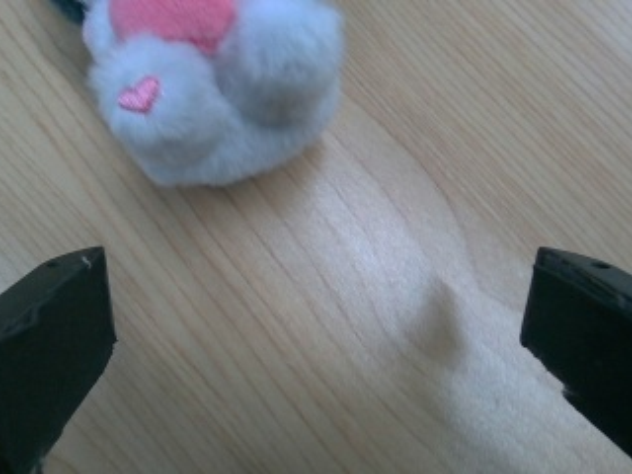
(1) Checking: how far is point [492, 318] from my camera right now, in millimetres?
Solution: 123 millimetres, roughly.
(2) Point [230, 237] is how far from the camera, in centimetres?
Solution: 12.2 centimetres, roughly.
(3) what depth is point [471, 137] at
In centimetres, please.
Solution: Around 13.4 centimetres.
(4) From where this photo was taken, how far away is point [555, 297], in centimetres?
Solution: That's 8.2 centimetres.
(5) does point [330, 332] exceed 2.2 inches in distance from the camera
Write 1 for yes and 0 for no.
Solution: 1
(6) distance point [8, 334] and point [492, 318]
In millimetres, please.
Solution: The distance is about 113 millimetres.
